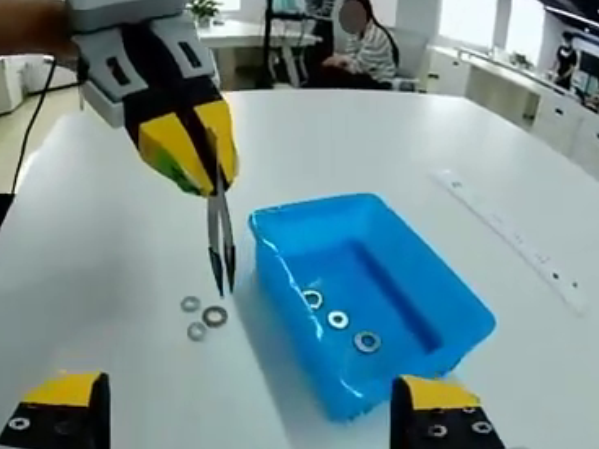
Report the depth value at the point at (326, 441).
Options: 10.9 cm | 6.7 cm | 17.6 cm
17.6 cm
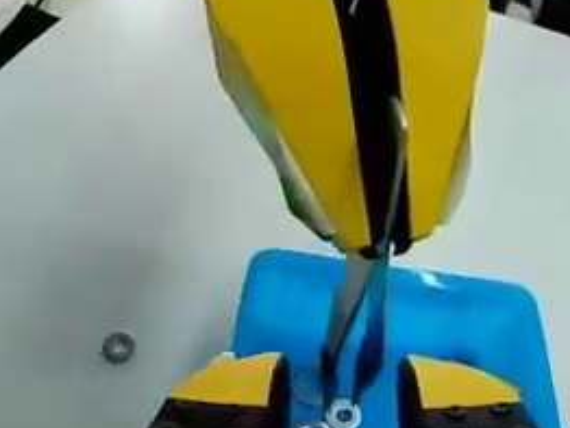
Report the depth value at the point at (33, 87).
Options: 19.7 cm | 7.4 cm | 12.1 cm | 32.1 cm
32.1 cm
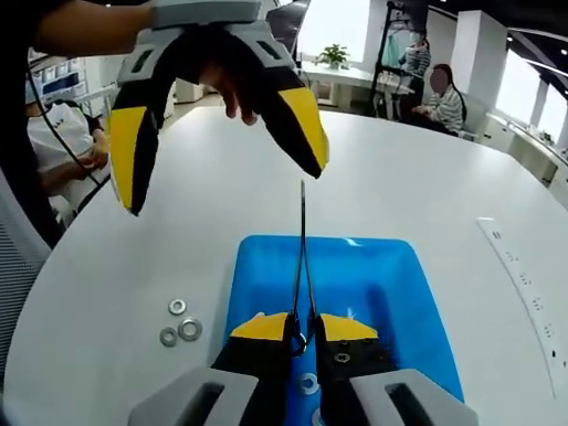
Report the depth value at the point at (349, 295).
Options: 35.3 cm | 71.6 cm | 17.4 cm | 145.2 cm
17.4 cm
